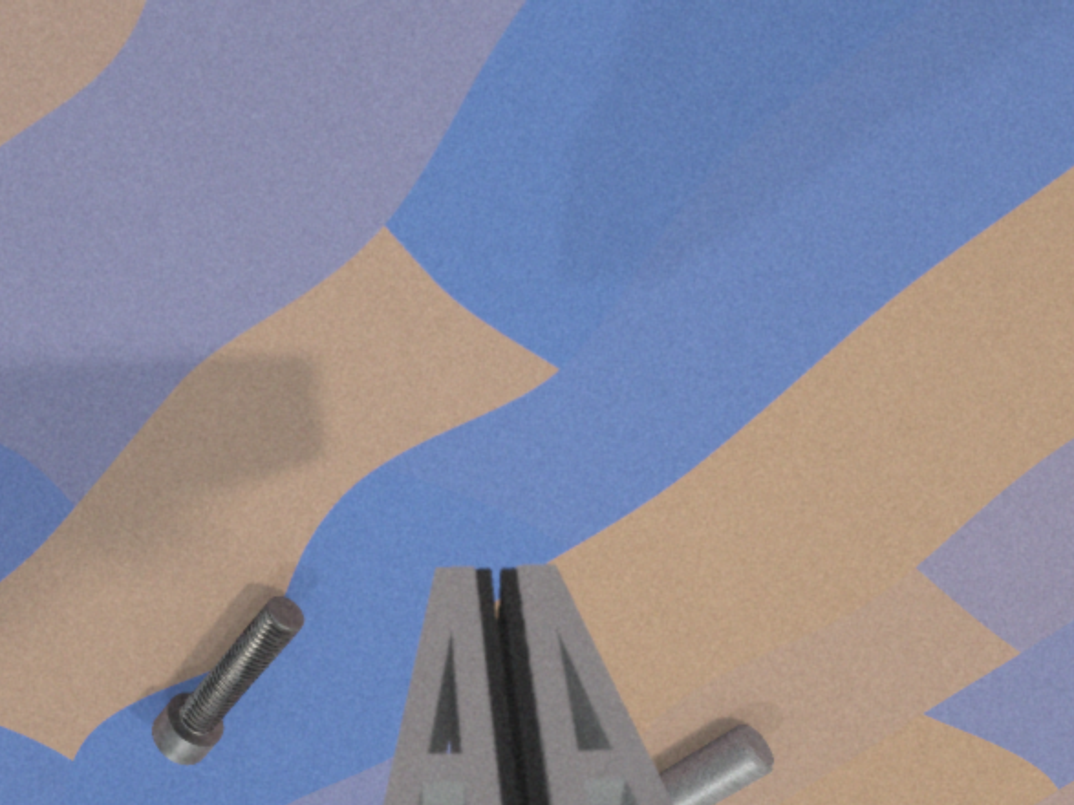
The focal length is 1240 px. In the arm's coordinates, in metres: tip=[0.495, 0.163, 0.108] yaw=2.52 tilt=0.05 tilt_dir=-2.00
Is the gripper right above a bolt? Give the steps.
Bolt: pixel (224, 685)
Where the gripper would land: (468, 393)
Offset right in the picture: about -0.035 m
Offset up in the picture: about -0.044 m
Picture right, in the arm's axes = (cos(yaw), sin(yaw)) = (cos(2.52), sin(2.52)) = (-0.813, 0.582)
Picture up, in the arm's axes = (-sin(yaw), cos(yaw)) = (-0.582, -0.813)
Move = offset right * picture right + offset up * picture up = -0.035 * (-0.813, 0.582) + (-0.044) * (-0.582, -0.813) = (0.054, 0.015) m
Target = tip + move = (0.495, 0.163) + (0.054, 0.015) = (0.549, 0.178) m
Length of the move = sqrt(0.054^2 + 0.015^2) = 0.056 m
Lined up (within 0.02 m)? 0.056 >= 0.02, so no
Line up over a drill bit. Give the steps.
Drill bit: pixel (718, 771)
Where the gripper would land: (468, 393)
Offset right in the picture: about 0.038 m
Offset up in the picture: about -0.065 m
Picture right, in the arm's axes = (cos(yaw), sin(yaw)) = (cos(2.52), sin(2.52)) = (-0.813, 0.582)
Picture up, in the arm's axes = (-sin(yaw), cos(yaw)) = (-0.582, -0.813)
Move = offset right * picture right + offset up * picture up = 0.038 * (-0.813, 0.582) + (-0.065) * (-0.582, -0.813) = (0.007, 0.075) m
Target = tip + move = (0.495, 0.163) + (0.007, 0.075) = (0.502, 0.238) m
Length of the move = sqrt(0.007^2 + 0.075^2) = 0.075 m
Lined up already (within 0.02 m)? 0.075 >= 0.02, so no
